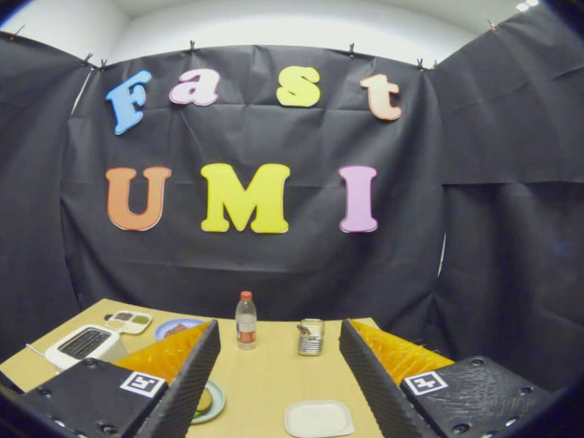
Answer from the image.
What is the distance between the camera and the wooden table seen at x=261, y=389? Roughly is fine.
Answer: 457 mm.
